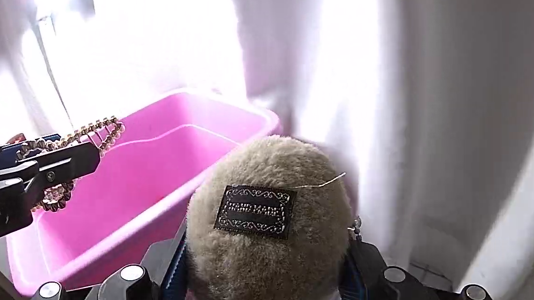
Before the grasp: does the black label fit within a 3 cm grip aperture? Yes or no?
yes
Depth to the bin, please. Report lengths in cm. A rough figure will do. Reply in plain English.
I'd estimate 51 cm.
Camera-to-black label range? Report lengths in cm. A rough figure will do. Reply in plain English.
Somewhere near 9 cm.
Can you estimate how long the black label is? Report lengths in cm. A rough figure will do. Reply in plain English.
That's around 2 cm.
